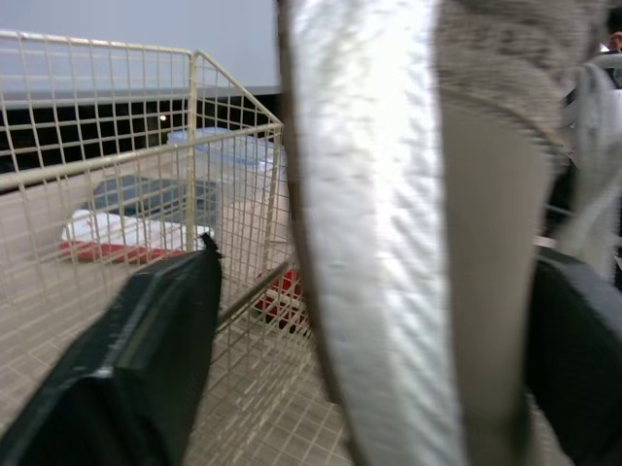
Where along the depth axis is the point at (x=350, y=276), counting from the camera? 0.060 m, roughly.
does the point at (x=352, y=357) exceed 0.1 m in distance from the camera No.
Is the point at (x=502, y=386) or is the point at (x=218, y=262) the farther one from the camera? The point at (x=218, y=262) is farther.
Depth of the point at (x=369, y=389) from the viewer? Somewhere near 0.062 m.
how far between the point at (x=465, y=347) and the point at (x=502, y=386) My estimate is 0.013 m.
Estimate the true distance between the point at (x=352, y=357) and the point at (x=350, y=276). That's roughly 0.013 m.
